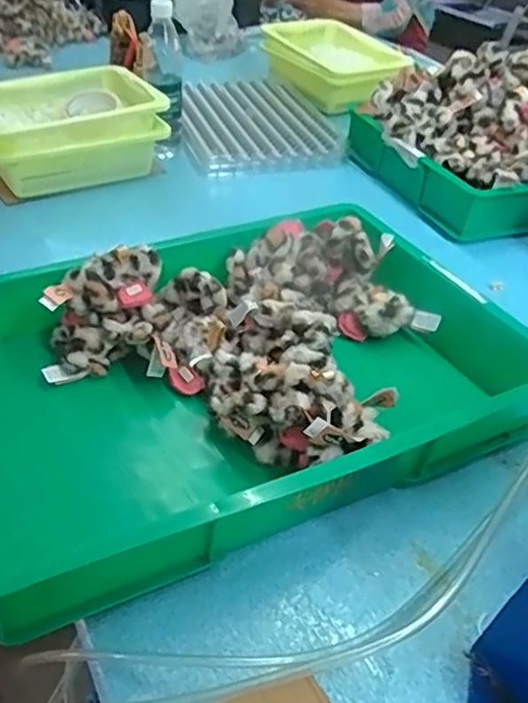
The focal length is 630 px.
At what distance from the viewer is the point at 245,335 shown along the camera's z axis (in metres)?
0.65

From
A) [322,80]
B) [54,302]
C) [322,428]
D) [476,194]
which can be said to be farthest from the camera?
[322,80]

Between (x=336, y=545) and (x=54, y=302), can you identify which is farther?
(x=54, y=302)

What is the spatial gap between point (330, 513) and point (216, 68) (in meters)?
1.43

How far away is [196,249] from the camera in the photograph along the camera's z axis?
0.75 meters

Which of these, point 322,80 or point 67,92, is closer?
point 67,92

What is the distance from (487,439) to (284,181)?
0.63 metres

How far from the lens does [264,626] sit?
0.46 metres

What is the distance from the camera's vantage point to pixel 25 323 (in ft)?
2.17

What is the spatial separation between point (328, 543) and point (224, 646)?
0.13 meters

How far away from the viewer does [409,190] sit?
103.9 centimetres

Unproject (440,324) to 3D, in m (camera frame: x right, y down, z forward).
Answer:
(0.194, -0.028, 0.721)

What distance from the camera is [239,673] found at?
42.7cm

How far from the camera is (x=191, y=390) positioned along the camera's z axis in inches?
24.75

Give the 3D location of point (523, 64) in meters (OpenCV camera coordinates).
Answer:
(0.383, -0.425, 1.017)

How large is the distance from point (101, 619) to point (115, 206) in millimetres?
702

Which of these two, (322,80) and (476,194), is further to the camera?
(322,80)

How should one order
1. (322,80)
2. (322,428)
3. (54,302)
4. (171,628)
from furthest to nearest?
(322,80) → (54,302) → (322,428) → (171,628)

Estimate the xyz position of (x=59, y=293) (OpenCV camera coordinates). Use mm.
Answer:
(-207, -58, 620)

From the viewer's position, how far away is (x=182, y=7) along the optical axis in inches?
61.98

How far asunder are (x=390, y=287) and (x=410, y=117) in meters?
0.40

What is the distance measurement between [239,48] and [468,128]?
0.87m

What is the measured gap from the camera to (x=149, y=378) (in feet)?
2.07
